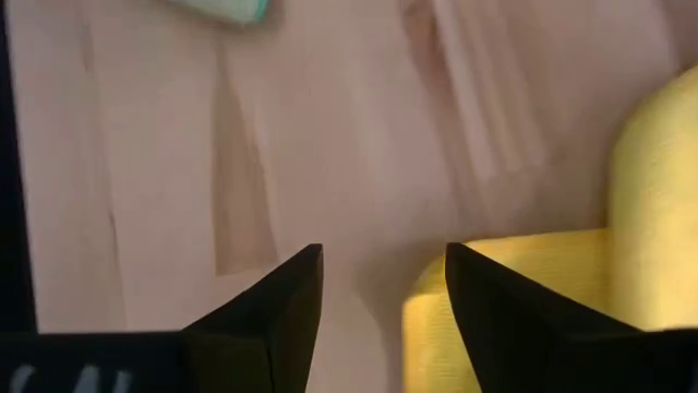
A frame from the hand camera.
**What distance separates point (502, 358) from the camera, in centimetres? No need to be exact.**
about 7 cm

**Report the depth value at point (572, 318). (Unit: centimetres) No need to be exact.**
about 6 cm

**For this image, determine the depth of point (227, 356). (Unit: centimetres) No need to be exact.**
about 4 cm

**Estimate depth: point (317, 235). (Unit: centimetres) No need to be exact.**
about 16 cm

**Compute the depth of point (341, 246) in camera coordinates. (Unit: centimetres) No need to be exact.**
about 16 cm

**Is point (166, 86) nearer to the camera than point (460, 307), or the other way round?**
point (460, 307)

